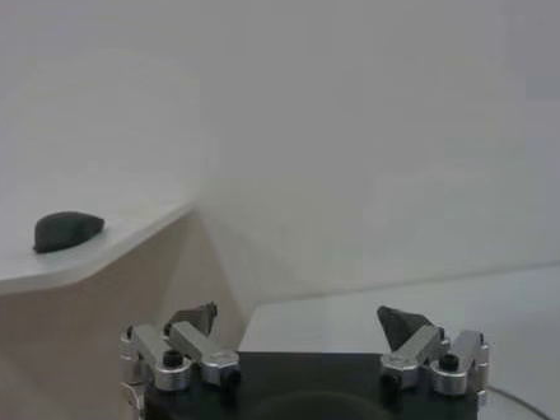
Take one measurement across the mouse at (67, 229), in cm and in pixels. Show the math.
Actual span: about 8.3 cm
Edge pixels: (35, 235), (103, 224)
Apparent span = sqrt((103 - 35)^2 + (235 - 224)^2) = 69 px
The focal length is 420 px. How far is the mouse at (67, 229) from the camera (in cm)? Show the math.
Distance from the camera = focal length * actual span / apparent span = 420 * 8.3 / 69 = 50.5 cm
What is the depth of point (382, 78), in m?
0.644
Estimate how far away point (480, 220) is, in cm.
68.4
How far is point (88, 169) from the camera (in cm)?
71.4
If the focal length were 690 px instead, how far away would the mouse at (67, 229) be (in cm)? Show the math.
Distance from the camera = focal length * actual span / apparent span = 690 * 8.3 / 69 = 83.0 cm
